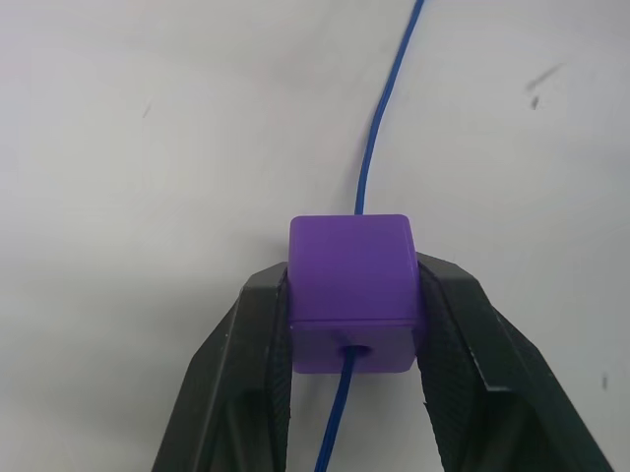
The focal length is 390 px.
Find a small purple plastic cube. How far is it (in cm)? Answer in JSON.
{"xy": [351, 294], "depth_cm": 8.0}
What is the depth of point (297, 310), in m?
0.08
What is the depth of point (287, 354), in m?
0.08
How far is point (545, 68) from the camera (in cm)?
14.3
